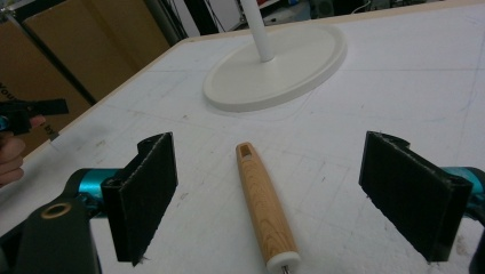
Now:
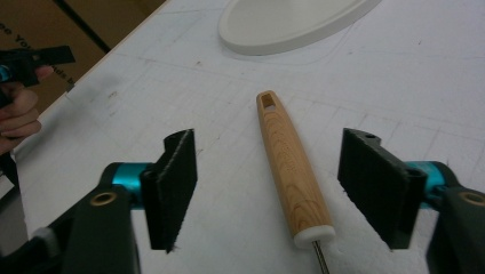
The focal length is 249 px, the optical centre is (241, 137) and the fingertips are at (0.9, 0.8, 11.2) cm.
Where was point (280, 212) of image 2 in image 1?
[256, 244]
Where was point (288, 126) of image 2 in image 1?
[262, 171]
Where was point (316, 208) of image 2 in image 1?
[284, 238]
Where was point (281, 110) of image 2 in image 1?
[257, 158]
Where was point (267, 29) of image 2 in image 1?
[245, 90]
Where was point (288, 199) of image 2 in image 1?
[262, 231]
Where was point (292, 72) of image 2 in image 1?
[265, 127]
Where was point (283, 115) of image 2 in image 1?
[258, 163]
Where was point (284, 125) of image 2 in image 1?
[259, 170]
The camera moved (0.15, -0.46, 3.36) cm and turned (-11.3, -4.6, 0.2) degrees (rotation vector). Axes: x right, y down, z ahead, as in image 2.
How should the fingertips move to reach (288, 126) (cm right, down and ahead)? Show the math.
In image 1: (262, 171)
Lens distortion: small
With the camera's turn undone = (262, 171) rotated by (11.3, 4.6, -0.2) degrees = (282, 122)
Parallax in x = 282 − 288 = -6 px, too small to triangulate
Estimated depth ≈ 17.1 cm
Right of the camera = (x − centre x) × depth ÷ focal length = (288 − 241) × 17.1 ÷ 249 = 3.2 cm
Down from the camera = (y − centre y) × depth ÷ focal length = (126 − 137) × 17.1 ÷ 249 = -0.8 cm
From the fingertips = (right, down, depth) − fingertips = (3.2, -0.8, 17.1) − (0.9, 0.8, 11.2) = (2.3, -1.6, 5.9) cm
Is that point where the fingertips would close? no
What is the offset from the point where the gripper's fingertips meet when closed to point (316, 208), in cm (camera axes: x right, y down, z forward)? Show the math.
In image 1: (284, 238)
Lens distortion: small
With the camera's turn undone = (284, 238) rotated by (11.3, 4.6, -0.2) degrees = (302, 185)
Parallax in y = 185 − 208 = -23 px
Pixels from centre = 185 − 137 = 48 px
Depth = (focal length × move down − pixels from centre × move ahead) ÷ parallax = (249 × (-0.46) − 48 × 3.36) ÷ (-23) = (-114.54 − 161.28) ÷ (-23) = -275.82 ÷ (-23) = 12.0 cm
Right of the camera = (x − centre x) × depth ÷ focal length = (316 − 241) × 12.0 ÷ 249 = 3.6 cm
Down from the camera = (y − centre y) × depth ÷ focal length = (208 − 137) × 12.0 ÷ 249 = 3.4 cm
From the fingertips = (right, down, depth) − fingertips = (3.6, 3.4, 12.0) − (0.9, 0.8, 11.2) = (2.7, 2.6, 0.8) cm
Is that point where the fingertips would close? no
